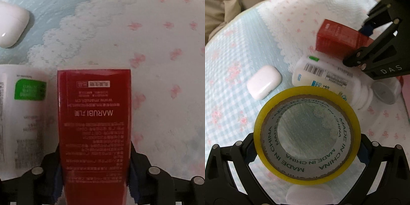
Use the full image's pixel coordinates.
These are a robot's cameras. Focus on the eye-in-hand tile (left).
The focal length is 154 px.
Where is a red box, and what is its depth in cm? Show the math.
Location: (94, 121)
Edges: (59, 144), (130, 143)
Apparent size = sqrt((130 - 59)^2 + (144 - 143)^2) = 71 px
True size: about 4.1 cm
Depth = focal length * true size / apparent size = 154 * 4.1 / 71 = 8.9 cm
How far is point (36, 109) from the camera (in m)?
0.111
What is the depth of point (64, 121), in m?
0.084
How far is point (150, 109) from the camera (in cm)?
14.0
